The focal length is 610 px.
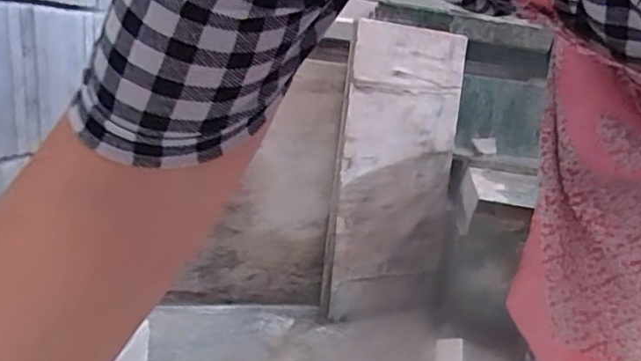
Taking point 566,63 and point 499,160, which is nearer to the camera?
point 566,63

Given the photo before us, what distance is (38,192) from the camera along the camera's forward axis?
0.258 metres

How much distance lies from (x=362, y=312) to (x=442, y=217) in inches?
12.67

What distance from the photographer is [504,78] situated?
60.68 inches

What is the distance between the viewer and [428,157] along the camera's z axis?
145.4 centimetres

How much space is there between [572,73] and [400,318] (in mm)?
1058

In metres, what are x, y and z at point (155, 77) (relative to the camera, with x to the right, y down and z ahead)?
(-0.060, -0.038, 0.231)

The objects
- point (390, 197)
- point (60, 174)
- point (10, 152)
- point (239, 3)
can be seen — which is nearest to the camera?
point (239, 3)

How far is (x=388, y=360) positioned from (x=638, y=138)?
0.909m

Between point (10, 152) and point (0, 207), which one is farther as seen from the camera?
point (10, 152)

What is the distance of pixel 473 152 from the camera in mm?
1512

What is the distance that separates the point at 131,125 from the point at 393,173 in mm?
1214

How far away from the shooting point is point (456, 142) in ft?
5.076

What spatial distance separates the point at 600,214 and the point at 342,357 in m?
0.857

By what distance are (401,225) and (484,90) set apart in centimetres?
43.0

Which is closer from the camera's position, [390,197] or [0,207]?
[0,207]

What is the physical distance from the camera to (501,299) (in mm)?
1285

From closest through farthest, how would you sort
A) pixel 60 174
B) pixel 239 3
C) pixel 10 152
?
pixel 239 3, pixel 60 174, pixel 10 152

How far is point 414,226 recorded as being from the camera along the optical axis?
1459 mm

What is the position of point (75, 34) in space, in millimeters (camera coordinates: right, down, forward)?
(-173, -104, 454)

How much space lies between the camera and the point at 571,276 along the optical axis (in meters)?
0.482

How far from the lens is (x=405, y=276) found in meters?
1.477

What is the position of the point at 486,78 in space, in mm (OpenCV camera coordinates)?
(437, -267, 1547)
